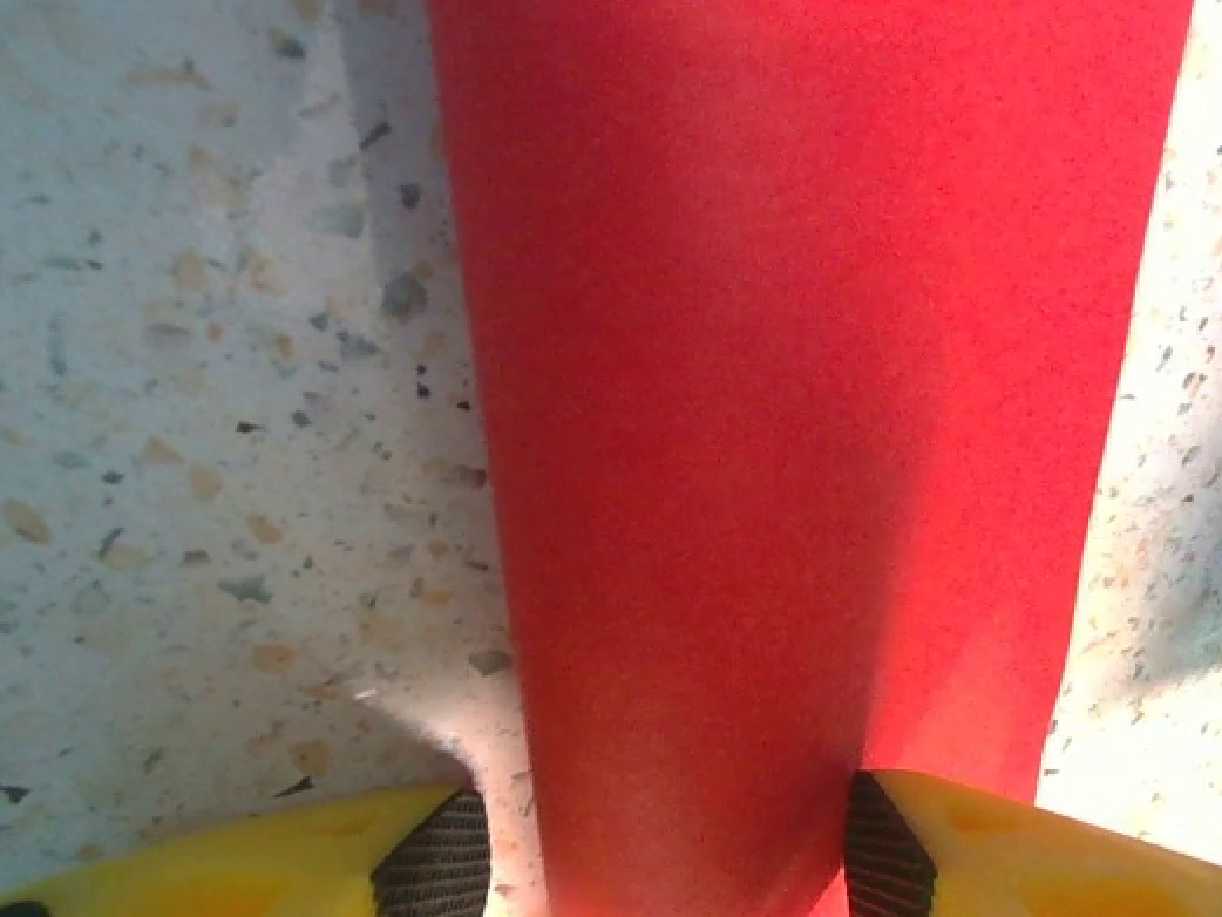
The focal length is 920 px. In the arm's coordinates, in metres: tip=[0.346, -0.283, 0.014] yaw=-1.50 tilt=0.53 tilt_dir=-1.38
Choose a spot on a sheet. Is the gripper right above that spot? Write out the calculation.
Sheet: at (803, 336)
Where the gripper would land: (645, 804)
Offset right in the picture ≈ 0.016 m
Offset up in the picture ≈ 0.047 m
Picture right, in the arm's axes = (cos(yaw), sin(yaw)) = (cos(-1.50), sin(-1.50)) = (0.071, -0.997)
Picture up, in the arm's axes = (-sin(yaw), cos(yaw)) = (0.997, 0.071)
Move = offset right · picture right + offset up · picture up = 0.016 · (0.071, -0.997) + 0.047 · (0.997, 0.071) = (0.048, -0.013) m
Target = tip + move = (0.346, -0.283) + (0.048, -0.013) = (0.394, -0.296) m
Distance to move = √(0.048² + (-0.013)²) = 0.050 m
Lined up (within 0.02 m)? 0.050 ≥ 0.02, so no
